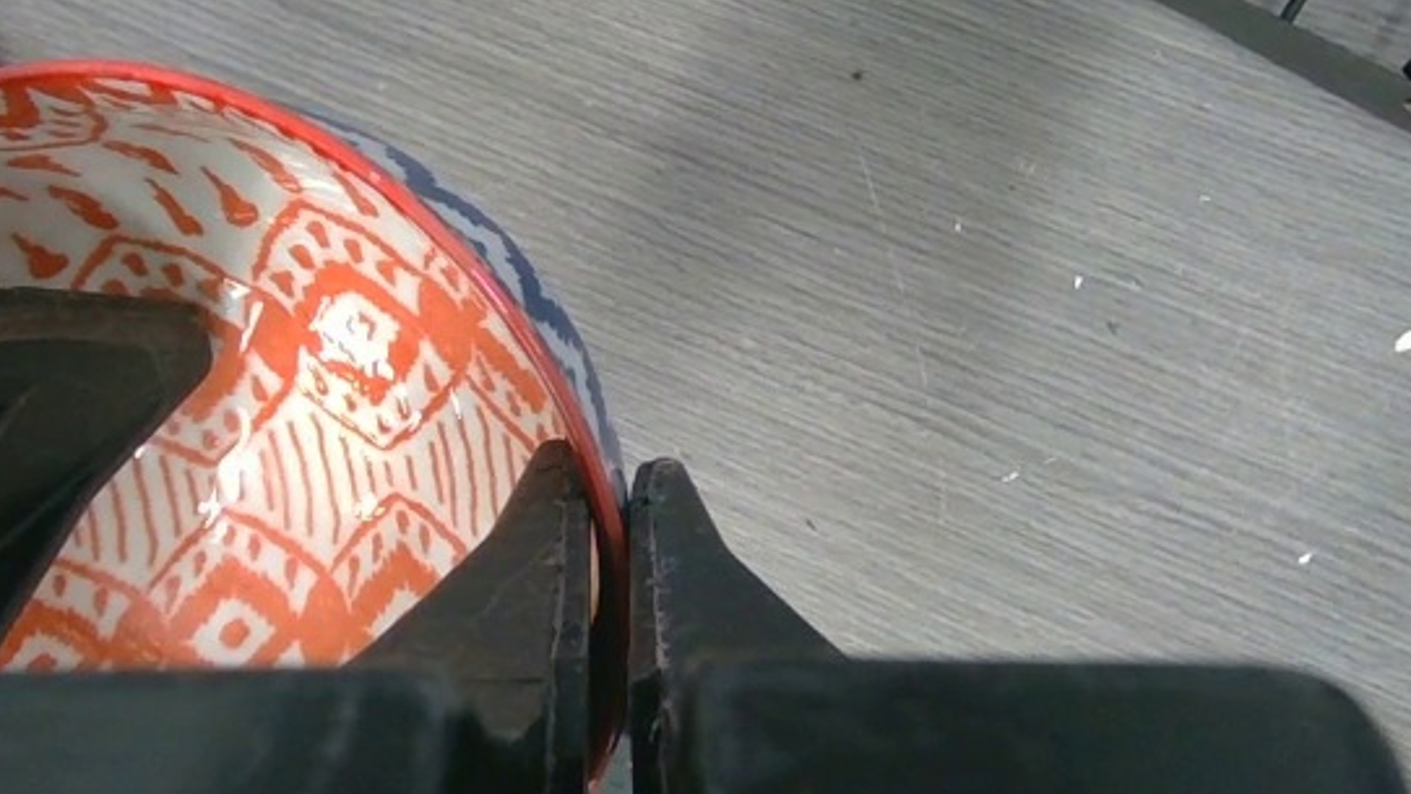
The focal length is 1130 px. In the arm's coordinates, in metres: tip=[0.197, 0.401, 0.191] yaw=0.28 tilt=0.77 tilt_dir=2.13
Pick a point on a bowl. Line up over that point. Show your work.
Bowl: pixel (82, 175)
Spot straight below the gripper: (790, 325)
Error right in the picture ≈ -0.066 m
Error up in the picture ≈ 0.041 m
Picture right, in the arm's axes = (cos(yaw), sin(yaw)) = (cos(0.28), sin(0.28)) = (0.961, 0.276)
Picture up, in the arm's axes = (-sin(yaw), cos(yaw)) = (-0.276, 0.961)
Move = error right · picture right + error up · picture up = -0.066 · (0.961, 0.276) + 0.041 · (-0.276, 0.961) = (-0.075, 0.021) m
New position = tip + move = (0.197, 0.401) + (-0.075, 0.021) = (0.122, 0.422) m
Distance to move = √((-0.075)² + 0.021²) = 0.078 m
Lined up before moving (within 0.02 m)? 0.078 ≥ 0.02, so no
